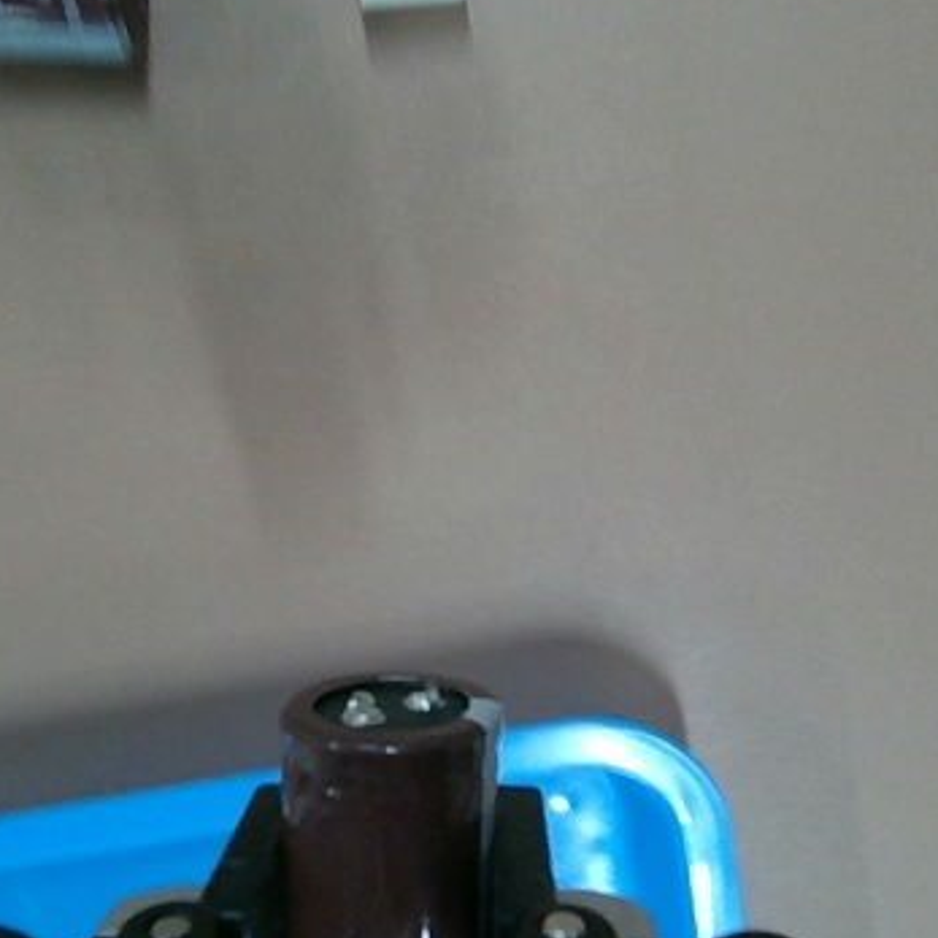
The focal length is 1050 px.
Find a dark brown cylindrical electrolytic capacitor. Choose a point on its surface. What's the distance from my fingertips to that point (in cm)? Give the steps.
Where the fingertips would meet: at (394, 883), depth ≈ 16.4 cm
Dark brown cylindrical electrolytic capacitor: at (387, 752), depth ≈ 12.8 cm
Forward = object depth − fingertip depth = 12.8 − 16.4 = -3.6 cm
Right of the fingertips ≈ 0.2 cm
Down from the fingertips ≈ -3.0 cm
Distance = √(forward² + right² + down²) = √((-3.6)² + 0.2² + (-3.0)²) = 4.7 cm
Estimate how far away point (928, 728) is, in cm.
29.3
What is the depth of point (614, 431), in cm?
27.4
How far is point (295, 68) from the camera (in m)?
0.26
